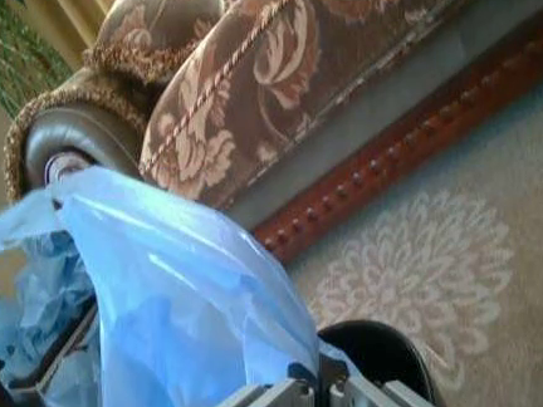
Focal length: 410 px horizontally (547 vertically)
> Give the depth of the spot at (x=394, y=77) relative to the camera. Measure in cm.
77 centimetres
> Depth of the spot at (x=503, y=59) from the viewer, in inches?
28 inches
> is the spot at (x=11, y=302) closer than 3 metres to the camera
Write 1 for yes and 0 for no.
1
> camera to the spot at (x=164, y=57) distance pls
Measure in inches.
36 inches
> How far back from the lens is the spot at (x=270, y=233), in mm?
934 millimetres
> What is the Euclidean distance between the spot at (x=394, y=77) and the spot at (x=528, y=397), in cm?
47 centimetres
